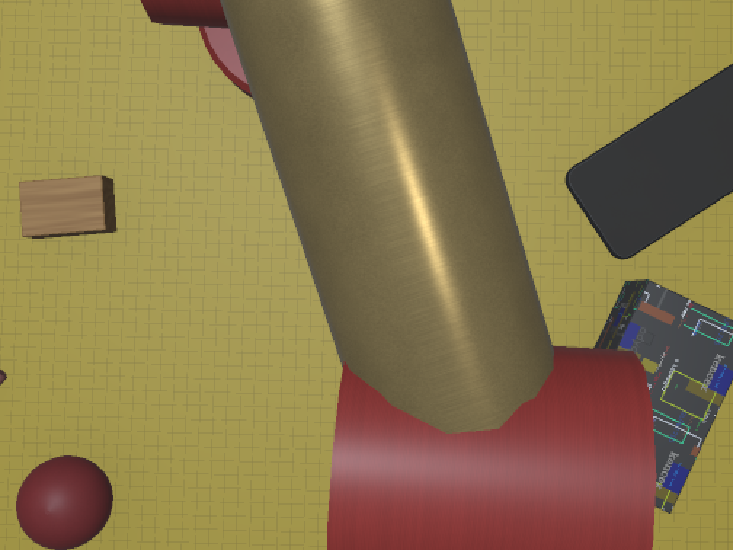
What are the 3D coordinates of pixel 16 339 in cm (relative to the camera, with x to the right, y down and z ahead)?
(-22.9, 4.2, 67.0)

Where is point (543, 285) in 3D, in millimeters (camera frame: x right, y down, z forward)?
(116, 7, 645)

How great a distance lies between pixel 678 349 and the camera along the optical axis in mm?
566

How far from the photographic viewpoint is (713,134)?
0.631 m

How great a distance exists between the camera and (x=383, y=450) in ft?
1.106

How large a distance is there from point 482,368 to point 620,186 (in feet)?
1.104

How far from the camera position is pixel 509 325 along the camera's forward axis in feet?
1.113

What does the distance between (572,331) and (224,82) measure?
0.924ft

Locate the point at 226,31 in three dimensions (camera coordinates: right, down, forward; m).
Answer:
(-0.088, -0.153, 0.628)

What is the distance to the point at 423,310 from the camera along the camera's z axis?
33.1 cm

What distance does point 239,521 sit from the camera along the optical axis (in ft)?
2.155

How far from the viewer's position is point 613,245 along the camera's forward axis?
2.081 feet

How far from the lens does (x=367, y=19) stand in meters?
0.313

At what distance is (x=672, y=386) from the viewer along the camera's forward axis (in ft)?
1.857
